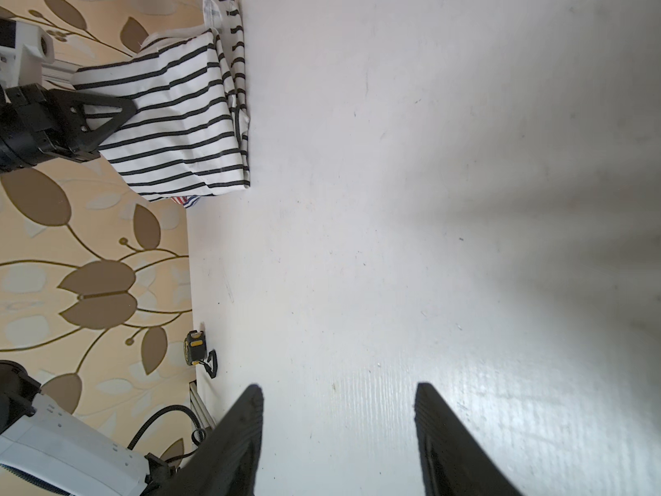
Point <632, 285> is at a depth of 89 mm.
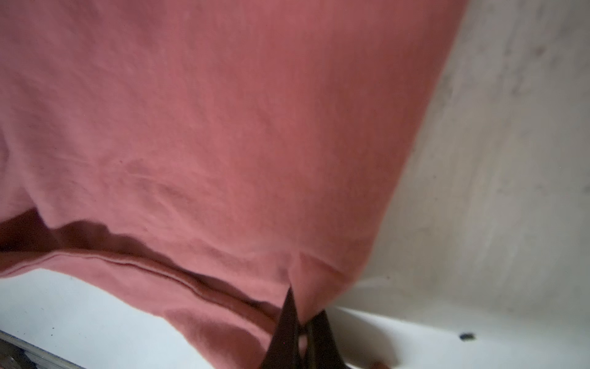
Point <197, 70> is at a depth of 60 mm.
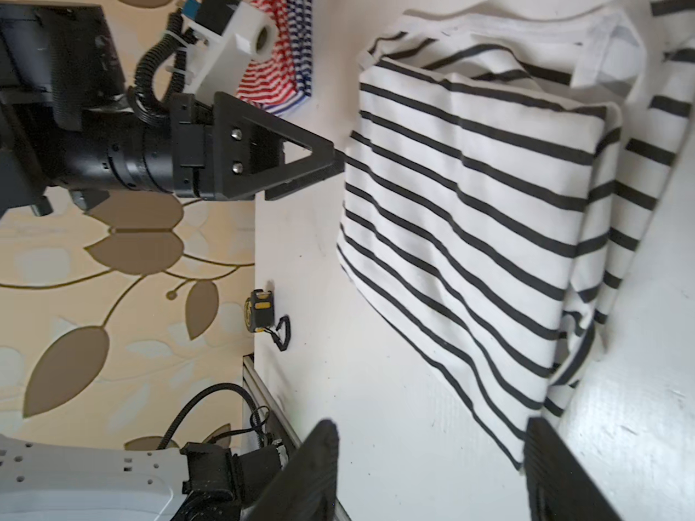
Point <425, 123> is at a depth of 234 mm.
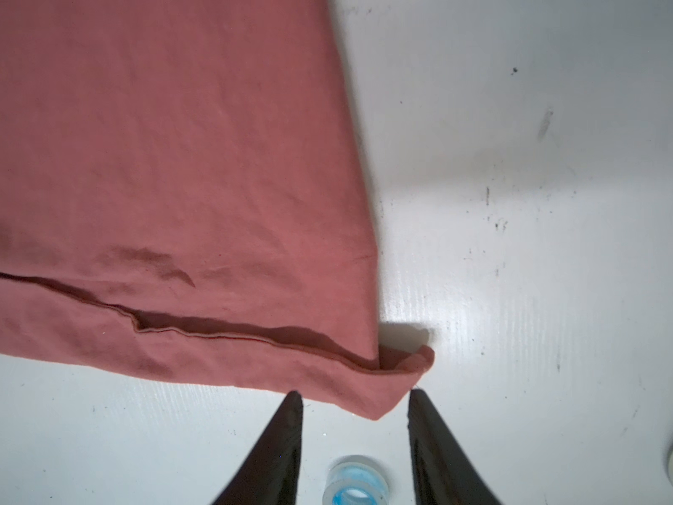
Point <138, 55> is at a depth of 172 mm.
